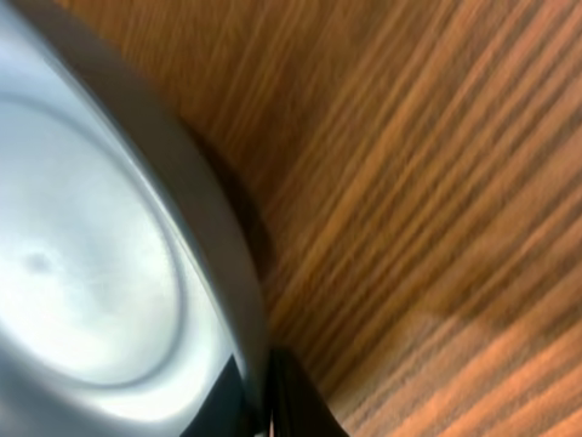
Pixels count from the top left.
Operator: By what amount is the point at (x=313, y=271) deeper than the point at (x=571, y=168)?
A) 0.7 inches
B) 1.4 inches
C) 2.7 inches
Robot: B) 1.4 inches
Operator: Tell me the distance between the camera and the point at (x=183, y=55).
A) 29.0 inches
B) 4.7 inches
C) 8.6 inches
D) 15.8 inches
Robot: B) 4.7 inches
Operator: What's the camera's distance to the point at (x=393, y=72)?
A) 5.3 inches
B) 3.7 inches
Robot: B) 3.7 inches
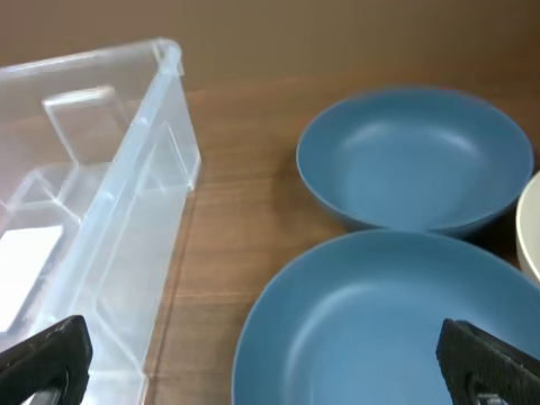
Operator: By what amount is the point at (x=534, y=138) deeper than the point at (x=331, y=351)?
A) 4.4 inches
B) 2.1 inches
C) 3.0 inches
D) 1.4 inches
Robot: A) 4.4 inches
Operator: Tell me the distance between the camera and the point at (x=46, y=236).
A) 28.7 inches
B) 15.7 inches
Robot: B) 15.7 inches
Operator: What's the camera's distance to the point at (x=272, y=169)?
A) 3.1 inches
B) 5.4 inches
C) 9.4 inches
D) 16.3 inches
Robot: D) 16.3 inches
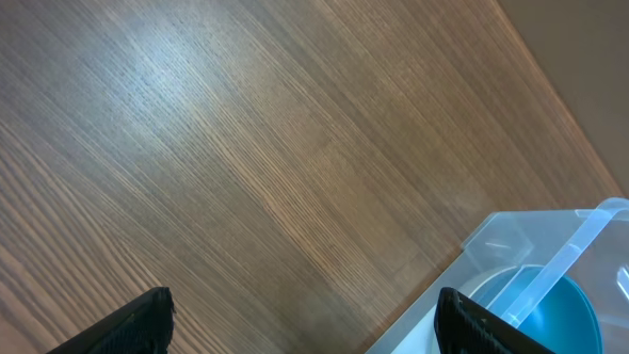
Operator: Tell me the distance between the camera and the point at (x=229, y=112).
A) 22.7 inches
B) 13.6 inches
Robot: B) 13.6 inches
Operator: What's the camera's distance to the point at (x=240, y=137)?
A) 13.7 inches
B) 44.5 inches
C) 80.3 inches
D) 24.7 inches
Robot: A) 13.7 inches
